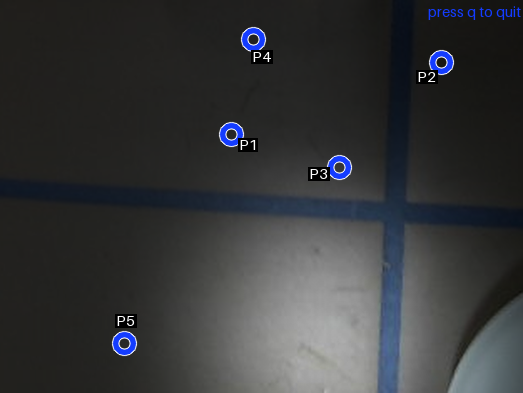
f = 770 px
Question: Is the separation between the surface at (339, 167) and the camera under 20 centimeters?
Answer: Nope

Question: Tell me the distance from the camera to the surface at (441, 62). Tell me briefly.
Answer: 33.9 centimeters, roughly.

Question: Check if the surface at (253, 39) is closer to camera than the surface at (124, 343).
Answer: Yep

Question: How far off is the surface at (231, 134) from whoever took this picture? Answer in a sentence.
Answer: The camera is 36.8 centimeters from the surface at (231, 134).

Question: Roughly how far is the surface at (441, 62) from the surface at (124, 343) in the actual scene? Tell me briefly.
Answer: About 21.5 centimeters, straight-line.

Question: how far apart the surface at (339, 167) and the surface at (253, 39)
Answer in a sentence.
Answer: My estimate is 7.2 centimeters.

